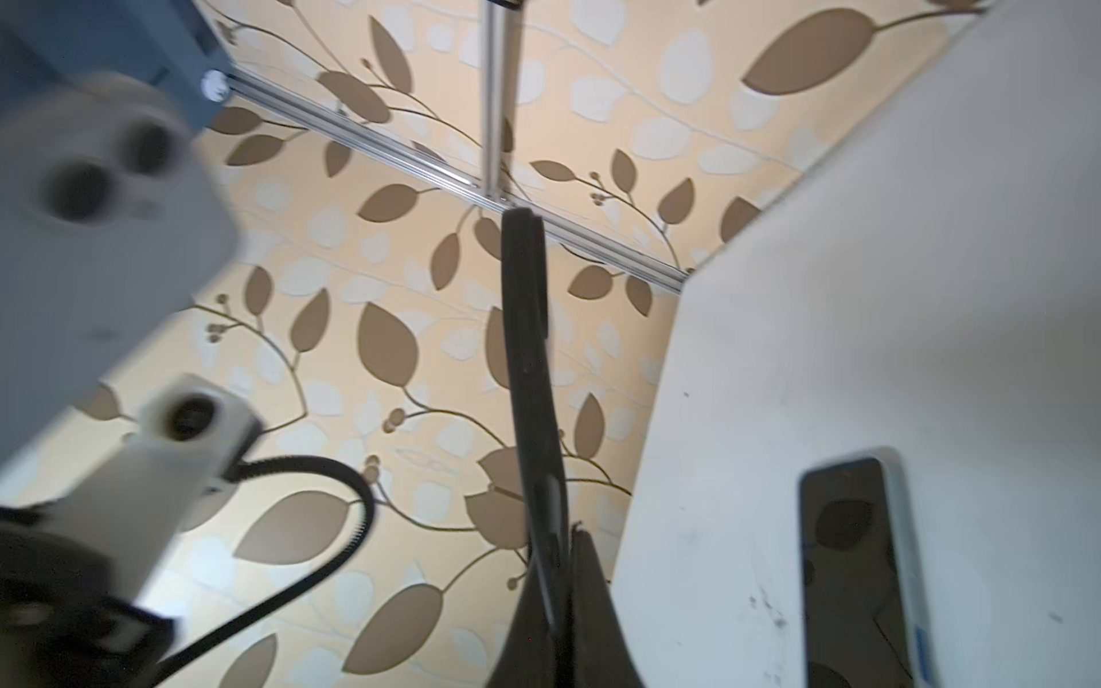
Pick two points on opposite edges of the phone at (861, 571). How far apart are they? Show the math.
Real size ≈ 6.9 cm
Edges: (803, 575), (918, 568)
Size in pixels = sqrt((918 - 803)^2 + (575 - 568)^2) = 115 px
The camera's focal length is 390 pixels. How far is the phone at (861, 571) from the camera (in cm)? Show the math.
Distance = focal length * real size / size in pixels = 390 * 6.9 / 115 = 23.4 cm
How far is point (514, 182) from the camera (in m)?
0.74
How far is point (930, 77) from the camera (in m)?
0.33
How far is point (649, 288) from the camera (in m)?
0.82
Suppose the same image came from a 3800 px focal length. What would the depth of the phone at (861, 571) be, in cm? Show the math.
Distance = focal length * real size / size in pixels = 3800 * 6.9 / 115 = 228.0 cm
